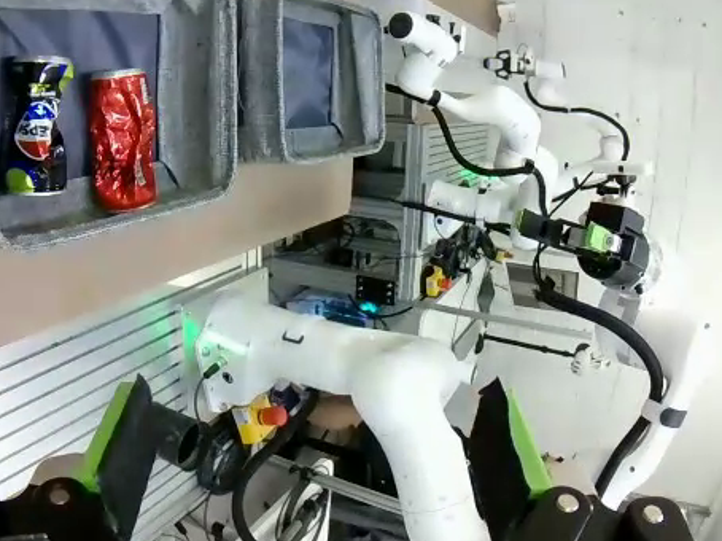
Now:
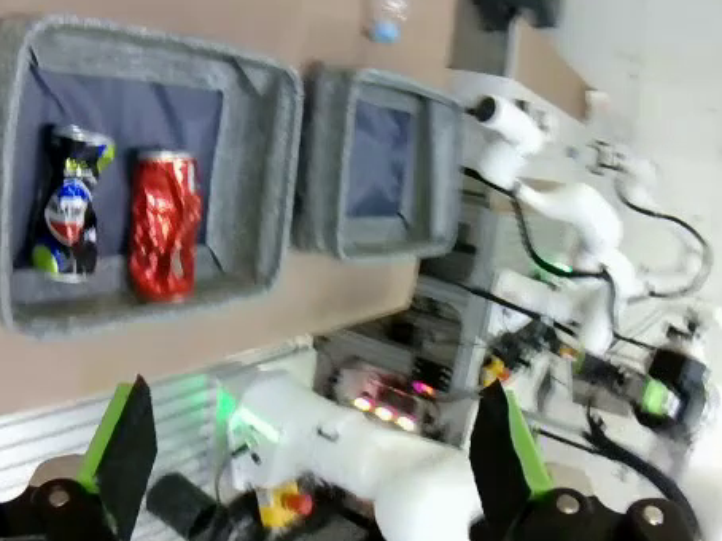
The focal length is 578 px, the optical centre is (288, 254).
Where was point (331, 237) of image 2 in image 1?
[275, 142]
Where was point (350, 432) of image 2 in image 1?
[314, 332]
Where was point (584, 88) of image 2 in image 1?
[493, 2]
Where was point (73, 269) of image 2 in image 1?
[47, 187]
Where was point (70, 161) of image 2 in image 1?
[34, 84]
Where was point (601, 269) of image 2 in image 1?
[528, 164]
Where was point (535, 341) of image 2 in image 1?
[471, 248]
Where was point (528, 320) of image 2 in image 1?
[462, 225]
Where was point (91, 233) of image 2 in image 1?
[60, 149]
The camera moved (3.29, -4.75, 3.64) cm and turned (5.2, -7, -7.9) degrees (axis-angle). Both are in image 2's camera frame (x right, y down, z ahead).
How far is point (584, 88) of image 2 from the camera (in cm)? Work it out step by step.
In image 1: (493, 2)
Lens distortion: too large to triangulate
Depth by eye ~ 247.1 cm
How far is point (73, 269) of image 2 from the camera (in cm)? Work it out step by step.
In image 1: (47, 187)
Lens distortion: too large to triangulate
Depth by eye ~ 42.6 cm
